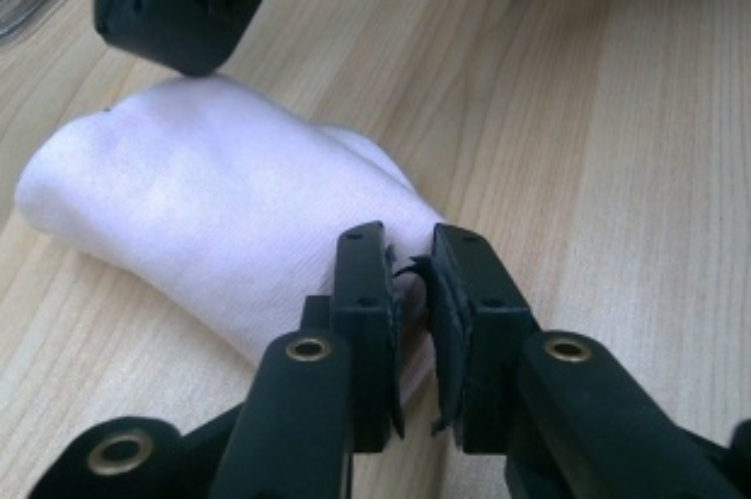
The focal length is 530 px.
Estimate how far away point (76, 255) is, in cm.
13.7
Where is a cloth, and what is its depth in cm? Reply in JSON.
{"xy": [190, 185], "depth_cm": 9.8}
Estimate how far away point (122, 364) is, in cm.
12.0
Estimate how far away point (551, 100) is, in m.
0.153
